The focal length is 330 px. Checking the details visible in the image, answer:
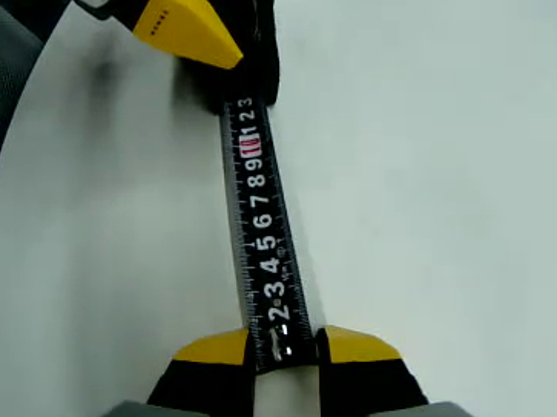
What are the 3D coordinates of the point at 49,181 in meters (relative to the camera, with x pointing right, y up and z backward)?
(-0.147, 0.013, -0.171)

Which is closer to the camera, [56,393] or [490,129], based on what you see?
[56,393]

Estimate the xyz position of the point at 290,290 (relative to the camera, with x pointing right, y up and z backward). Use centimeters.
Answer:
(0.5, -3.3, -12.6)

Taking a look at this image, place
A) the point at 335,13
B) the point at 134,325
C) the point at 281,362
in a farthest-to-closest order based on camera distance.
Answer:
1. the point at 335,13
2. the point at 134,325
3. the point at 281,362

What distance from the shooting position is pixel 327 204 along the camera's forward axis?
15.6 centimetres

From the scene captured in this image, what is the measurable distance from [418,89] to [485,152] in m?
0.059

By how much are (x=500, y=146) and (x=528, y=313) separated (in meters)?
0.102

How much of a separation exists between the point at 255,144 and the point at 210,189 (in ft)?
0.105

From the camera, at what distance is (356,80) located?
18.8cm

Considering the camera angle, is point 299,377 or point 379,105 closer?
point 299,377

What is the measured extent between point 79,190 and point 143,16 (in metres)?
0.109

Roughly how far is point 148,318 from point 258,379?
57 millimetres

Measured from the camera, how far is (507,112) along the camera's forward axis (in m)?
0.174

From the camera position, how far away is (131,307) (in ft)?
0.458

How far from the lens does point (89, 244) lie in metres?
0.153

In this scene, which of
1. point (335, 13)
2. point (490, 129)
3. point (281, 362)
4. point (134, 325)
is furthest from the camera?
point (335, 13)

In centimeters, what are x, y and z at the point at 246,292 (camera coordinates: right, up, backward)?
(-1.3, -3.3, -12.6)

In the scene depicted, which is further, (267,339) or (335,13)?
(335,13)

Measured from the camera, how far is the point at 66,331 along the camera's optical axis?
13.4 centimetres

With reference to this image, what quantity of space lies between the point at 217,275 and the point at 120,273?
0.166 ft

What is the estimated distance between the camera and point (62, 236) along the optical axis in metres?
0.156

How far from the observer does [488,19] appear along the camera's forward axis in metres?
0.221

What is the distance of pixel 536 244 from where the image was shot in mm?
138
